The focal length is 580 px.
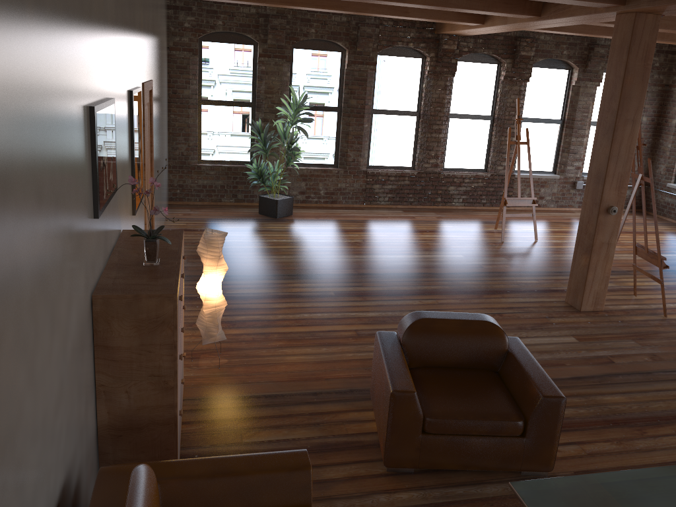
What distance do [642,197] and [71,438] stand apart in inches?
237

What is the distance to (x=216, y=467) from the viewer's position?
2.65 metres

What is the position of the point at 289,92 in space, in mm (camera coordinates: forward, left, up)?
(9952, 826, 2276)

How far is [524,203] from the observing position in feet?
29.7

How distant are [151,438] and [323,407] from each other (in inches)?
56.0

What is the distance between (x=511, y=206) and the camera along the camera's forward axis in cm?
1132

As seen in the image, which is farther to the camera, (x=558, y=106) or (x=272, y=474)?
(x=558, y=106)

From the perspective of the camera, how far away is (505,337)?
403 centimetres

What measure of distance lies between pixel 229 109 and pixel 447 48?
3854mm

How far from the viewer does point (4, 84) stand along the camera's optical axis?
1.56 meters

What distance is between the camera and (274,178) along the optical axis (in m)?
9.58

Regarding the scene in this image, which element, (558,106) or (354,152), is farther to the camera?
(558,106)

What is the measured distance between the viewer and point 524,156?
11263 millimetres

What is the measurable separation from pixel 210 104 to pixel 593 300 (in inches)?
259

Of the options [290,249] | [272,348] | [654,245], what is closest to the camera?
[272,348]

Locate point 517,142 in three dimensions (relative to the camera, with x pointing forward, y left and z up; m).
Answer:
(9.02, -2.77, 1.29)

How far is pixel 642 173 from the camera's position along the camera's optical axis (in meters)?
6.23

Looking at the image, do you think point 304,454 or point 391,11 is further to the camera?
point 391,11

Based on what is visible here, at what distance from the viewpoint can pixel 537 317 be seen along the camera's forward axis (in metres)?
6.12

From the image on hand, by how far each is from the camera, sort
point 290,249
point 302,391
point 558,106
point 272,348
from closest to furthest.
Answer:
point 302,391 < point 272,348 < point 290,249 < point 558,106

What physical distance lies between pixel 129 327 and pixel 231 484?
0.91m

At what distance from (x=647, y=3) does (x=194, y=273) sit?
5.30 metres

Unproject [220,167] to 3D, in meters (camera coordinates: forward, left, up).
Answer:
(9.89, 1.98, 1.00)
